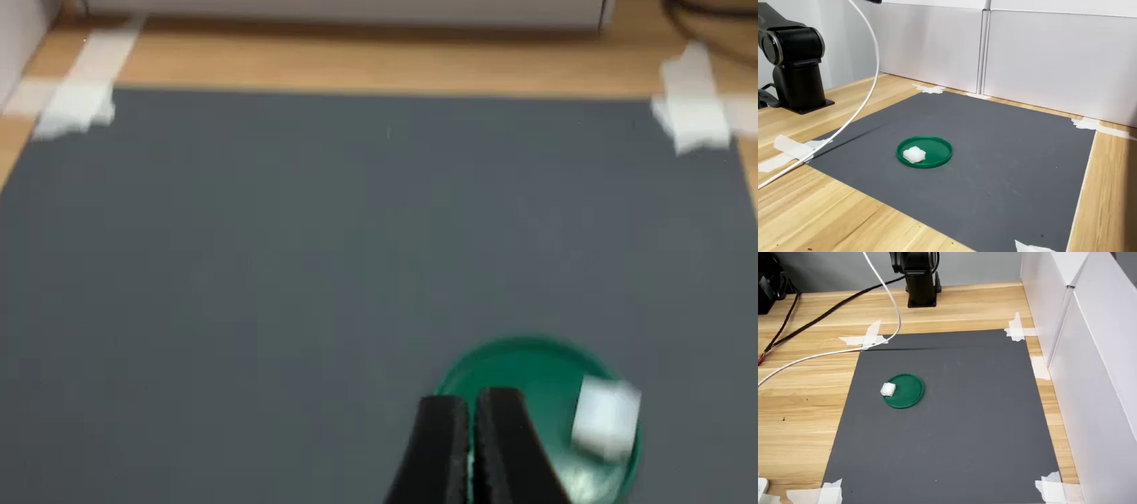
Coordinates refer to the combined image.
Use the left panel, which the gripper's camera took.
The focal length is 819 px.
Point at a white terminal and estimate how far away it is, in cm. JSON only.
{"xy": [604, 416], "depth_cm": 33.5}
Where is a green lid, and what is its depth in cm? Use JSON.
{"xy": [528, 371], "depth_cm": 35.3}
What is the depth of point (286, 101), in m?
0.475
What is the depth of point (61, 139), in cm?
46.3
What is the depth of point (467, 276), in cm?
39.0
